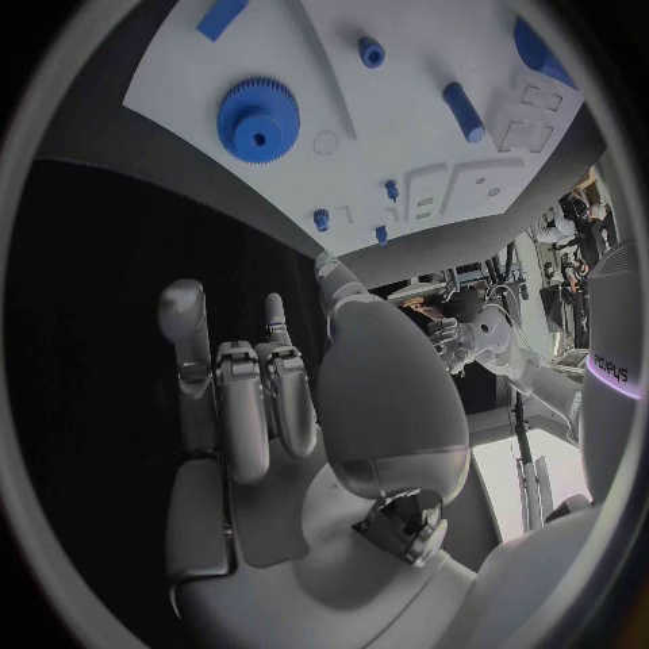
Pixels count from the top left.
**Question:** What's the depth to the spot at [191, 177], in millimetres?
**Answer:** Roughly 128 mm.

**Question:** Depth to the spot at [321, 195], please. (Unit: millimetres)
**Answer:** That's 200 mm.

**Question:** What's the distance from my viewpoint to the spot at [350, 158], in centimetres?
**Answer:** 15.1 cm, roughly.

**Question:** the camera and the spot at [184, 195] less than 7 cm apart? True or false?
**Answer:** false

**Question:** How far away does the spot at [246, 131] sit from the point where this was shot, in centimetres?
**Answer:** Its depth is about 9.0 cm.

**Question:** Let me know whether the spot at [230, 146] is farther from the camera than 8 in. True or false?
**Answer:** false

